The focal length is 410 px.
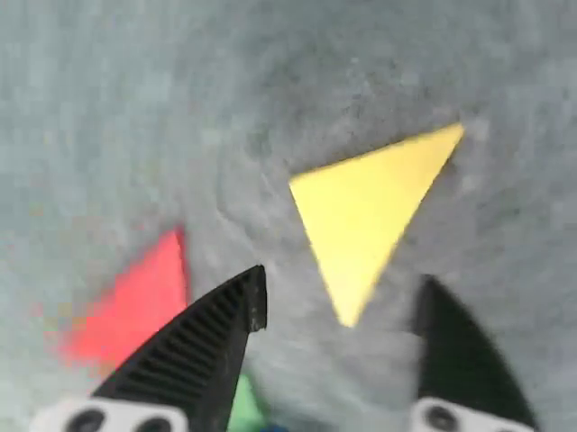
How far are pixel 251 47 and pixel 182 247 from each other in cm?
9.4

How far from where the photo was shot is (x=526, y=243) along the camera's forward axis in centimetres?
17.4

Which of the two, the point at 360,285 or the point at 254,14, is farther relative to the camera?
the point at 360,285

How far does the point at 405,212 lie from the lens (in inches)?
6.88

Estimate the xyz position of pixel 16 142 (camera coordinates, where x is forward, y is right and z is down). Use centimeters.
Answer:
(18.4, -12.7, -3.3)

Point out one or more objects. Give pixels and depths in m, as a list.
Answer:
- red triangle [136,307]: 0.203 m
- yellow triangle [370,211]: 0.176 m

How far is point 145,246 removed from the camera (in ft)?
0.630

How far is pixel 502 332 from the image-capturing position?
18.6 cm

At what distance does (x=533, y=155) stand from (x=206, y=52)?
0.450ft

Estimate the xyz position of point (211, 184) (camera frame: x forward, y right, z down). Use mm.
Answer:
(180, -38, -14)

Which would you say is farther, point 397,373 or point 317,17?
point 397,373

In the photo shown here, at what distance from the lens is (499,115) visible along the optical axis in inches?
6.32

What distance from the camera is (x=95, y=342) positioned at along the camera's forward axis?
0.694 feet

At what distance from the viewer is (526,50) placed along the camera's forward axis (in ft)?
0.503

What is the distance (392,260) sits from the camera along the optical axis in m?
0.182

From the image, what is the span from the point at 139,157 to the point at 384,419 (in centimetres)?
17.4

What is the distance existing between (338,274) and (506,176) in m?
0.082
